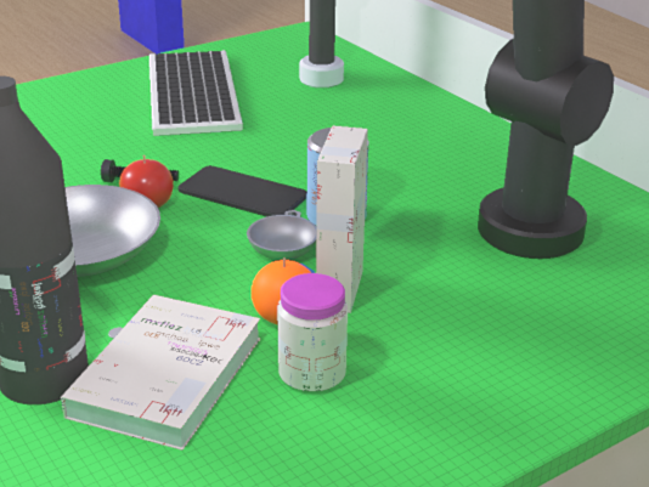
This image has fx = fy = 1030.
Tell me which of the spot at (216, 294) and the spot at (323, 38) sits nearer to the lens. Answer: the spot at (216, 294)
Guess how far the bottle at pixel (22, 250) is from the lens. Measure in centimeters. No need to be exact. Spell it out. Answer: ninety centimetres
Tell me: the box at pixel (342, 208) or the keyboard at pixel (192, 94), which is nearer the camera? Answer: the box
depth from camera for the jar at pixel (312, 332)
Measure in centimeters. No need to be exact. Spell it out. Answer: ninety-six centimetres
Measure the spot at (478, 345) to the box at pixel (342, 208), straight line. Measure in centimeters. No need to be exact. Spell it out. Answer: twenty centimetres
